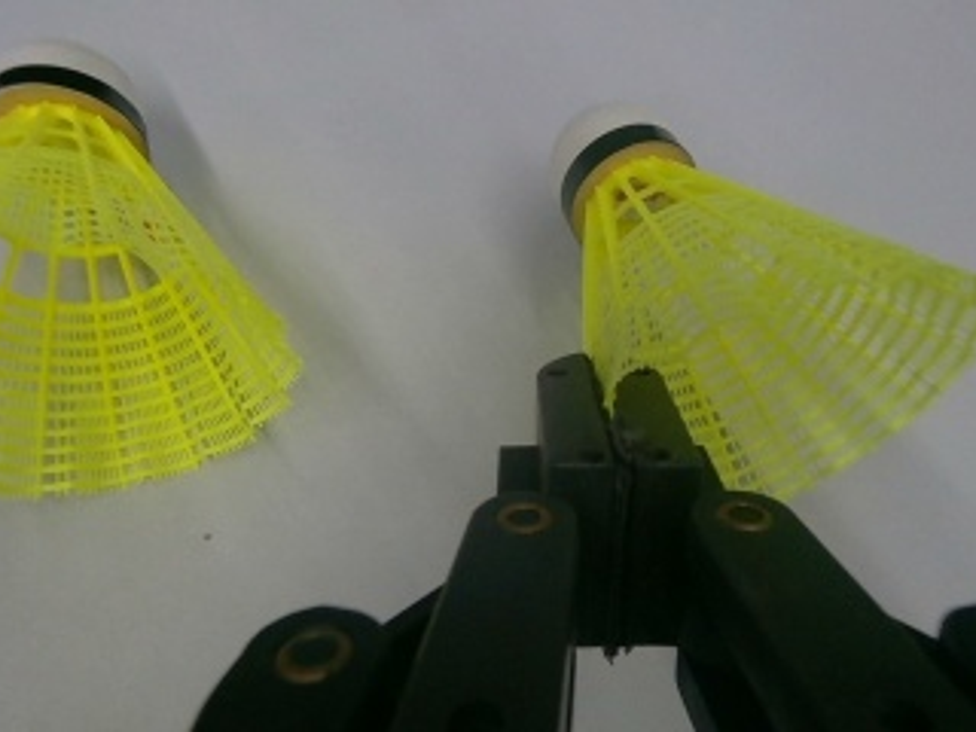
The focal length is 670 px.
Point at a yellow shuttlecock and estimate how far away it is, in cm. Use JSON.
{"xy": [93, 361], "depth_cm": 12.4}
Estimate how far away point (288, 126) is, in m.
0.15
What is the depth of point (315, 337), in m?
0.14
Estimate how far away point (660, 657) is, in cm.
12.7
